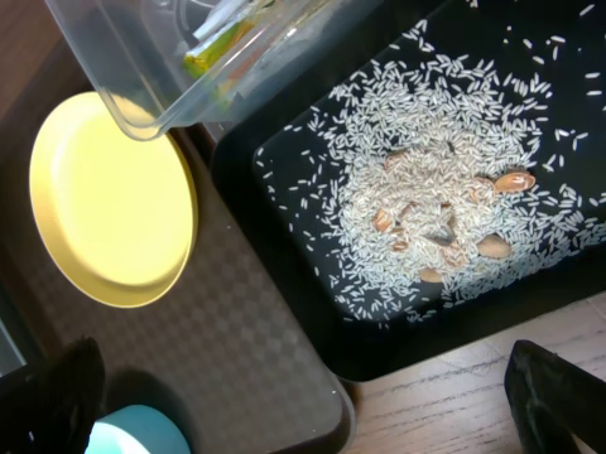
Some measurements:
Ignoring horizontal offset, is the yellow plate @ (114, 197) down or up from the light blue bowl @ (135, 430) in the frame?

up

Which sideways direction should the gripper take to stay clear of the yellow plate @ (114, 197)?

right

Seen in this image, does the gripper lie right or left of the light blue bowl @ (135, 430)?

right

